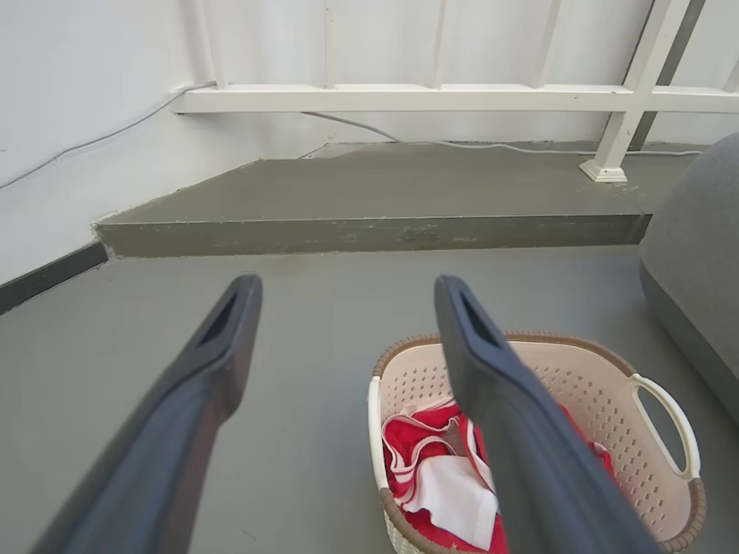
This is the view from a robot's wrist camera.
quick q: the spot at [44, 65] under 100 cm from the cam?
Yes.
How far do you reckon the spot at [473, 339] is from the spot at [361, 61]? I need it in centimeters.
97.6 cm.
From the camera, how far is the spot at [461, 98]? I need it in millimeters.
801 mm.
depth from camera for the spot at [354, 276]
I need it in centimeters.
78.7 cm.
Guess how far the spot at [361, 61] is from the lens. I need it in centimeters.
93.3 cm.
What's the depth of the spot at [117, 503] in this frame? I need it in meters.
0.055 m.
